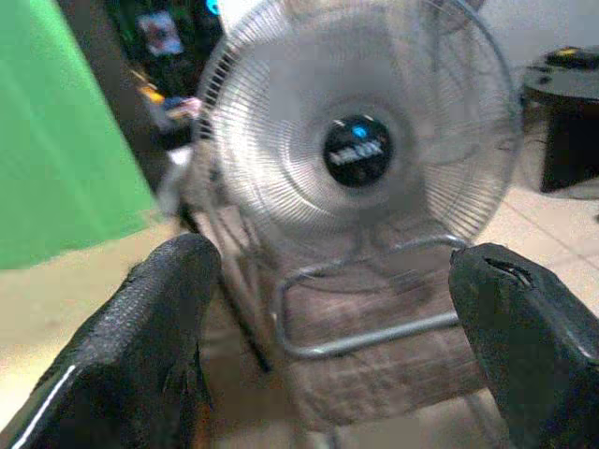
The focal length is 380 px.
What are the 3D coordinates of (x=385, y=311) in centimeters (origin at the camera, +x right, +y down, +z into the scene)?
(12.7, 13.7, 60.2)

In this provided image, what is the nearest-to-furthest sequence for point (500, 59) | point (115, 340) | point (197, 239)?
1. point (115, 340)
2. point (197, 239)
3. point (500, 59)

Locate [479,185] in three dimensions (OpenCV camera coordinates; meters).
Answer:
(0.238, -0.052, 0.520)

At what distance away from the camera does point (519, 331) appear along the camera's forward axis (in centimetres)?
7.3

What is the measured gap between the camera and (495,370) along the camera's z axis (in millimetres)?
83

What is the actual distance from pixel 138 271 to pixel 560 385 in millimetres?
77

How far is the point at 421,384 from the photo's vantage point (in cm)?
56.3

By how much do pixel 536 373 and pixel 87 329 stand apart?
0.079 m

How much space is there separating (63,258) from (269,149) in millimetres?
341

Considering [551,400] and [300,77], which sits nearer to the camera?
[551,400]

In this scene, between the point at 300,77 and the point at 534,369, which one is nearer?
the point at 534,369

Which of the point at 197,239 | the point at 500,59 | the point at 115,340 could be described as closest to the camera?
the point at 115,340

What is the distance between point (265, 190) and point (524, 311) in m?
0.452

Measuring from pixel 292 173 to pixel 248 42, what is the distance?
0.543ft

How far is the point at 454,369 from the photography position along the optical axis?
557 millimetres

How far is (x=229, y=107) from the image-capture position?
18.95 inches

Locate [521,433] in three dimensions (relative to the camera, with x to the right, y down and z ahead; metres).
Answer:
(0.043, 0.041, 0.075)

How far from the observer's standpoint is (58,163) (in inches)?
19.25

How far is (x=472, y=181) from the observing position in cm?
51.9

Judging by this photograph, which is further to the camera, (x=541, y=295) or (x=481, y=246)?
(x=481, y=246)

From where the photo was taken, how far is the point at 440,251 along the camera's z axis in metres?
0.602

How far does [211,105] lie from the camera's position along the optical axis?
48.4cm

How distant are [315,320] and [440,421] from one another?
0.425 metres
